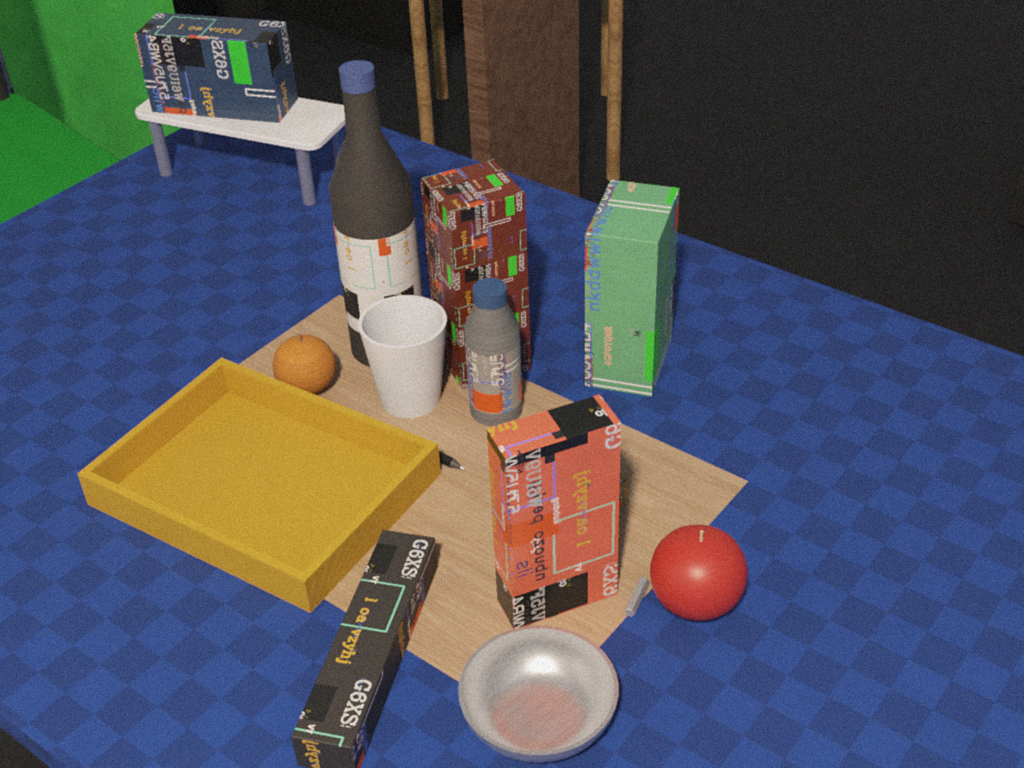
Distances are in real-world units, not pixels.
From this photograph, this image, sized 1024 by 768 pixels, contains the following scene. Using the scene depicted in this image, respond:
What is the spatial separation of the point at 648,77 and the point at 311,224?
176.9 centimetres

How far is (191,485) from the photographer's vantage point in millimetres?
1174

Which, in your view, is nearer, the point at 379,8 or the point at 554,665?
the point at 554,665

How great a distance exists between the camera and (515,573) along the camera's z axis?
99.6cm

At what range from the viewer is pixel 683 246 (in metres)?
1.45

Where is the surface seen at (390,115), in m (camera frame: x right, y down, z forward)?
(-0.276, -0.610, 3.001)

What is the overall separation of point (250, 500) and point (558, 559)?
1.001ft

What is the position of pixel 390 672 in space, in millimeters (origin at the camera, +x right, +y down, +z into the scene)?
(-91, 216, 988)

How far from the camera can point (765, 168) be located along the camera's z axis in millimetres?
2761

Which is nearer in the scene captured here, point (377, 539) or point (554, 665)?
point (554, 665)

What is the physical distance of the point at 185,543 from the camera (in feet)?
3.63

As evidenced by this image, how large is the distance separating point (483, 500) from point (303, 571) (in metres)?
0.18

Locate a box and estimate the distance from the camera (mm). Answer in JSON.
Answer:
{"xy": [555, 509], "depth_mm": 972}

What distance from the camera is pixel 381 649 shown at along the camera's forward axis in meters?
0.98

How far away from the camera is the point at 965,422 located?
120.8cm

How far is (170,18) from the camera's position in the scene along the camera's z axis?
60.09 inches

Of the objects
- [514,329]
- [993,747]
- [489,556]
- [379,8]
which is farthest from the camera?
[379,8]

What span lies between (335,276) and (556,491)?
552mm
